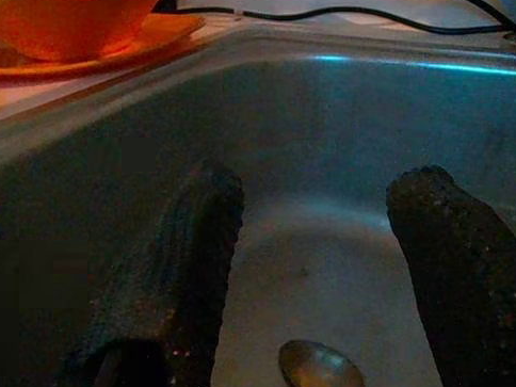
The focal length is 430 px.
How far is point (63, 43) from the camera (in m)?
0.337
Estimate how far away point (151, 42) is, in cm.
37.2
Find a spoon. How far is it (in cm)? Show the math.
Location: (321, 376)
Endpoints: (281, 374), (361, 374)
Size in the image = 361 - 281 = 80 px
True size: about 5.6 cm
Depth = focal length * true size / size in the image = 430 * 5.6 / 80 = 30.1 cm
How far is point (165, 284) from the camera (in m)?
0.062
